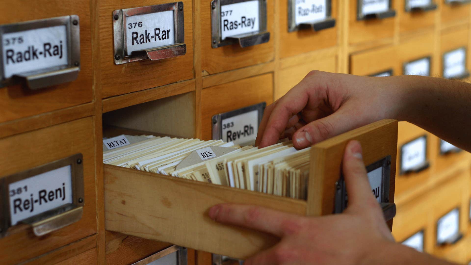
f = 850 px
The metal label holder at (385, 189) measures 0.072 metres across.
